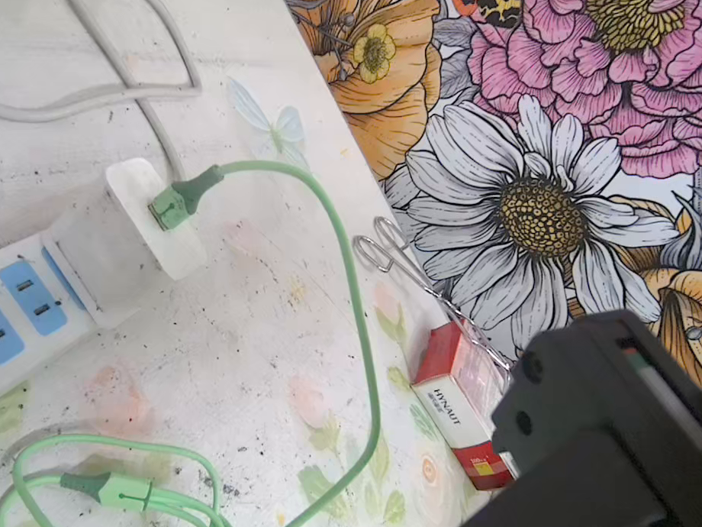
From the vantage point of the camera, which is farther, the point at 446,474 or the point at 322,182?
the point at 322,182

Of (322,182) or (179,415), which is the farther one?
(322,182)

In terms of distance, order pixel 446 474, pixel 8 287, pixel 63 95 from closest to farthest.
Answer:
1. pixel 8 287
2. pixel 63 95
3. pixel 446 474

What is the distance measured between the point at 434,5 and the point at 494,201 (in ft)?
0.770

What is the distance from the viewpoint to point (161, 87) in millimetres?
387

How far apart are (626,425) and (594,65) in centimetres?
59.2

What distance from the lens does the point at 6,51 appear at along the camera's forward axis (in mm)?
298

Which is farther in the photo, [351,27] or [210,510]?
[351,27]

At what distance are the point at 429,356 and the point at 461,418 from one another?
0.235 feet

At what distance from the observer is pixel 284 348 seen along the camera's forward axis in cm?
39.0

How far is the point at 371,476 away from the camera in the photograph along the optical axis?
411mm

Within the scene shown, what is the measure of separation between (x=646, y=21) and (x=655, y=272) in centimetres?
24.8

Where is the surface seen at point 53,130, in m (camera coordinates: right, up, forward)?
(-0.183, 0.076, 0.301)

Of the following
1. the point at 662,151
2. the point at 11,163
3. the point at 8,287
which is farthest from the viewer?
the point at 662,151

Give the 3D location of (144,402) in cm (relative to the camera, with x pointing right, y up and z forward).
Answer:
(-11.8, -7.4, 27.3)

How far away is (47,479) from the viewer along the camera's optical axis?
20.8 cm

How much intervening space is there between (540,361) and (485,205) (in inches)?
22.64

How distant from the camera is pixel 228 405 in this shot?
322 millimetres

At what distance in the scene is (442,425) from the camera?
0.527m

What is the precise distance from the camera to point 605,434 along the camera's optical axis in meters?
0.113

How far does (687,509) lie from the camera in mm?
101

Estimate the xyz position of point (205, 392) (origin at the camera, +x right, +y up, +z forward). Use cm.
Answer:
(-9.3, -7.7, 31.0)

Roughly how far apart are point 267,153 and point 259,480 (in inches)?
11.38
